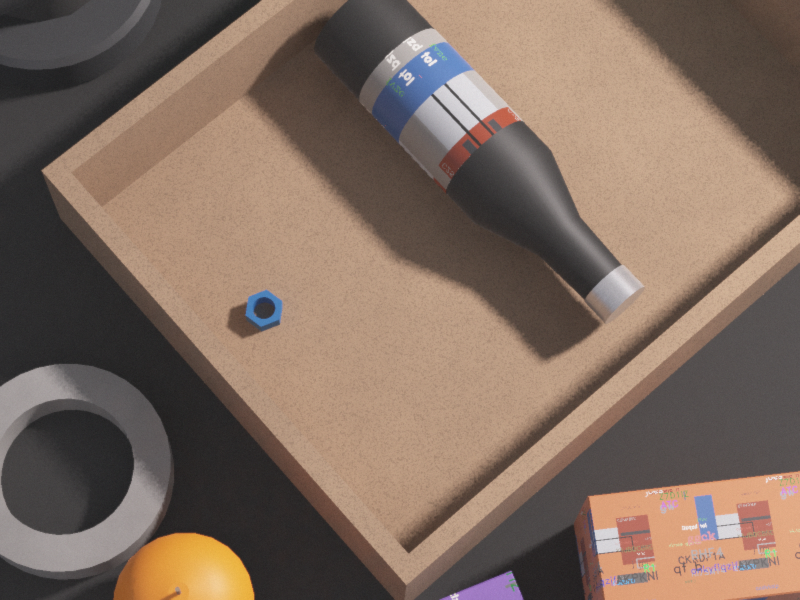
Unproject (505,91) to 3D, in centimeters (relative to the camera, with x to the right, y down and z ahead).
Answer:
(6.2, -12.3, 120.6)

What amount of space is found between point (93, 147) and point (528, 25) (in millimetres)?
278

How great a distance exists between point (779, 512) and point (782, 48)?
0.987 feet

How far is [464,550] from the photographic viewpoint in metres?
1.106

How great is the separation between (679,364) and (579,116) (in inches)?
6.40

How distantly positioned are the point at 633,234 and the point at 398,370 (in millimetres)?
159

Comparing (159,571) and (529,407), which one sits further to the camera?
(529,407)

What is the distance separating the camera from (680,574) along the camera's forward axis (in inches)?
41.39

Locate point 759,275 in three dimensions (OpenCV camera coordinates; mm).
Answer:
(193, -13, 1098)

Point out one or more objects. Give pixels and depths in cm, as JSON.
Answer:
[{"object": "nut", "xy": [259, 299], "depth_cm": 115.5}]

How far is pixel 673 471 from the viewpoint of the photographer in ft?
3.743

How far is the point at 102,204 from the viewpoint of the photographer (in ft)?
3.858

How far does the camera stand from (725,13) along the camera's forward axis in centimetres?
122.5

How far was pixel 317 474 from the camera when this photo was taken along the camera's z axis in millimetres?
1059

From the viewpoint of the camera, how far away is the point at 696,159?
119.5cm

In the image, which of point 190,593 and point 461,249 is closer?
point 190,593

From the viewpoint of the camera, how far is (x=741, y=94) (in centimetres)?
120.9
